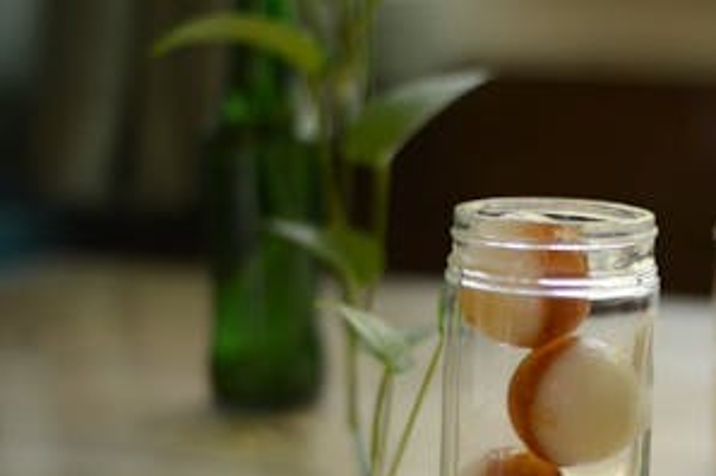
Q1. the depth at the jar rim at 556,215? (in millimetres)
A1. The jar rim at 556,215 sits 808 millimeters from the camera.

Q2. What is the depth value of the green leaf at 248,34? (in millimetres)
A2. By my estimate, the green leaf at 248,34 is 913 millimeters from the camera.

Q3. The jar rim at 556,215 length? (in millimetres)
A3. At full length, the jar rim at 556,215 measures close to 66 millimeters.

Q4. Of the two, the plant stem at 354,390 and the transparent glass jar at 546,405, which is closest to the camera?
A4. Depth-wise, of the plant stem at 354,390 and the transparent glass jar at 546,405, the nearer is the transparent glass jar.

